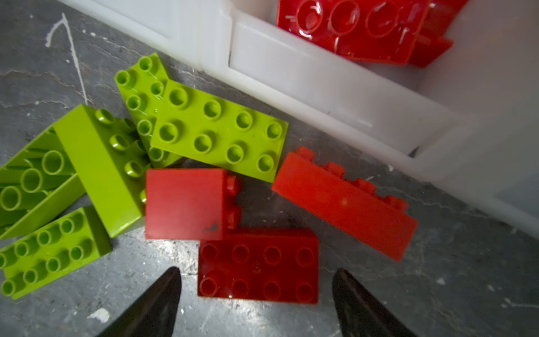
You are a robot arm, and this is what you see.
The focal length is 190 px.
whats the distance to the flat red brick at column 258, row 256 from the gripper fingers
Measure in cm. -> 0.9 centimetres in a straight line.
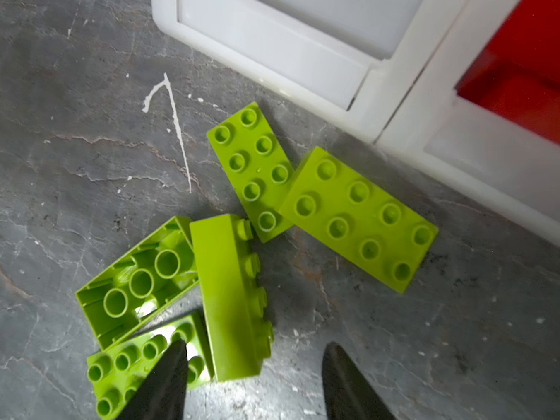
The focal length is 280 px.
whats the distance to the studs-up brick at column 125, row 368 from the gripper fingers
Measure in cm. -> 8.9 centimetres in a straight line.
